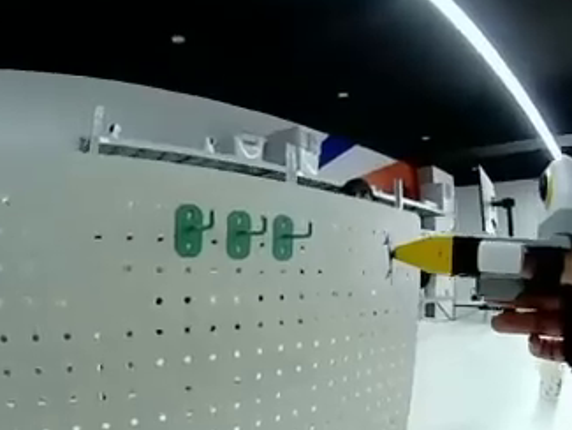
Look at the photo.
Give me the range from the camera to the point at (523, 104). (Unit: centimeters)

about 290.4 centimeters

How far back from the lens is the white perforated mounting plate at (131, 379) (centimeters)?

about 25.9 centimeters

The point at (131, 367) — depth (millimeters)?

about 262 millimeters

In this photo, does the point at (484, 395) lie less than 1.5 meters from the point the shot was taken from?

yes

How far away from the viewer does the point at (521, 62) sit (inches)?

about 107.3 inches

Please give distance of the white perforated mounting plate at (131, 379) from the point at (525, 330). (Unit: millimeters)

about 323 millimeters

